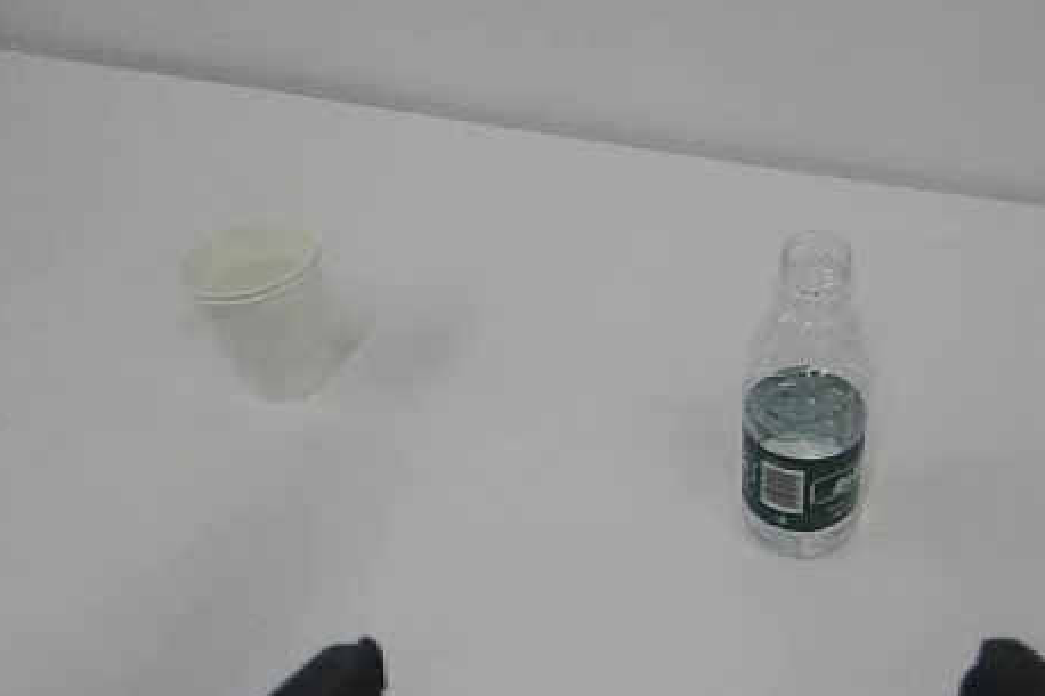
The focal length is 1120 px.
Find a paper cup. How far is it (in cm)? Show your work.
Position in the image: (270, 306)
Edge pixels: (231, 229), (323, 386)
Span in pixels = √((323 − 231)² + (386 − 229)²) = 182 px
True span ≈ 10.1 cm
Depth = focal length × true span ÷ span in pixels = 1120 × 10.1 ÷ 182 = 62.2 cm
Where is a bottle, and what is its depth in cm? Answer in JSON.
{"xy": [808, 400], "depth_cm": 49.7}
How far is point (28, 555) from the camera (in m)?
0.591
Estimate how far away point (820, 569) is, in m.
0.563
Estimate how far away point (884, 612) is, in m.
0.544
